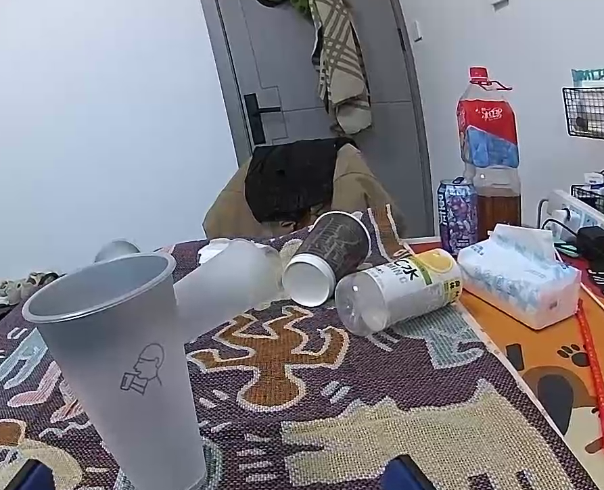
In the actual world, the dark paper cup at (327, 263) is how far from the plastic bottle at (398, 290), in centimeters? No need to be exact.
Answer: Best guess: 11 cm.
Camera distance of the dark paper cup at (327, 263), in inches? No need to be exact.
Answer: The dark paper cup at (327, 263) sits about 19 in away.
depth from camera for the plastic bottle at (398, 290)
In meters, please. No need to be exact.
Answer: I'd estimate 0.39 m.
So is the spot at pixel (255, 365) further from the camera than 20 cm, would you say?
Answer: Yep
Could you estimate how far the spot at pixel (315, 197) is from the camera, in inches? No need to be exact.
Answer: 45 in from the camera.
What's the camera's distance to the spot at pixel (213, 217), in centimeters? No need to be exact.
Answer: Maybe 126 cm.
